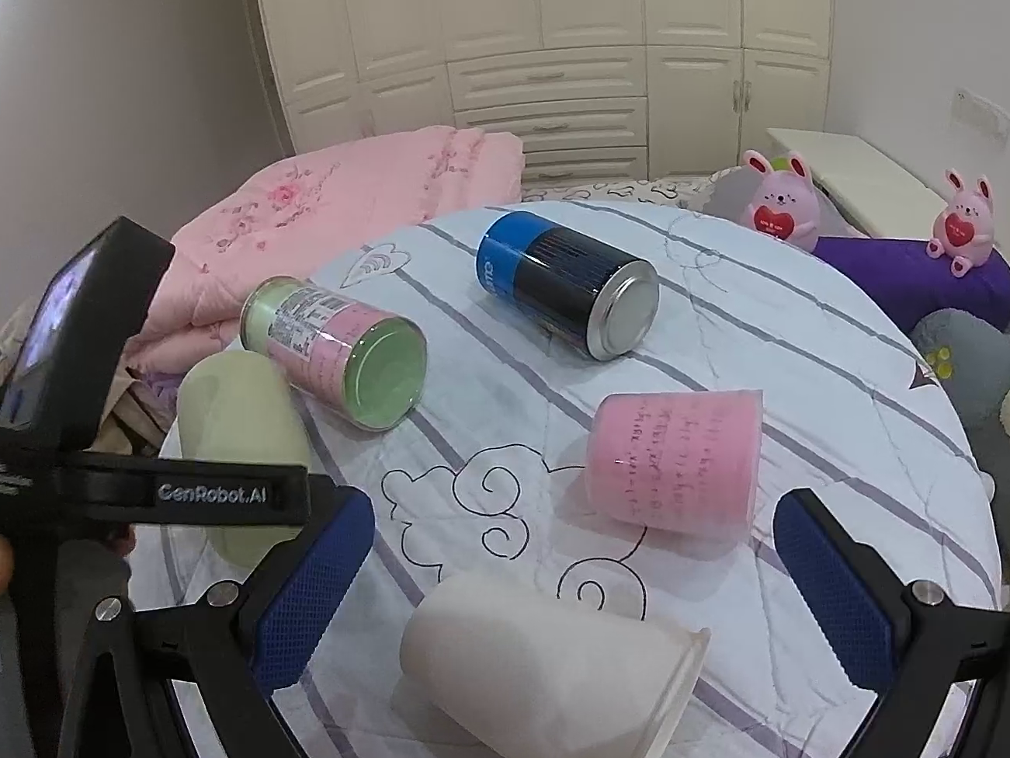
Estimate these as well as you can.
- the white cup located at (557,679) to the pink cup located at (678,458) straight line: 9.3 centimeters
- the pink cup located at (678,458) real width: 6.6 centimeters
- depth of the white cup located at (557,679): 10.5 centimeters
